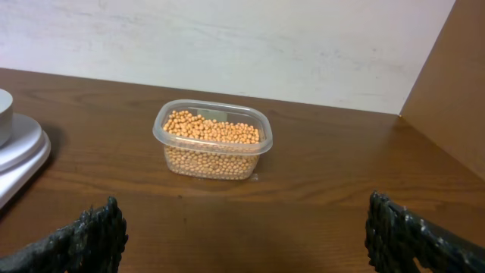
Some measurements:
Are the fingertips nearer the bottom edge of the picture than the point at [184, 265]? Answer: No.
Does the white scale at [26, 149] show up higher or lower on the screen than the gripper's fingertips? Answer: The white scale at [26, 149] is higher in the image.
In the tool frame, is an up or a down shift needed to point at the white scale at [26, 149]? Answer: To aim directly at the white scale at [26, 149], the end effector must shift, in its own frame, down.
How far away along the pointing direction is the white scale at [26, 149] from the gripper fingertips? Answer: The white scale at [26, 149] lies ahead of the gripper tips, along the gripper axis, by 183 millimeters.
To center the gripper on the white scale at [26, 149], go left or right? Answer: Measured against the claw, the white scale at [26, 149] lies left.
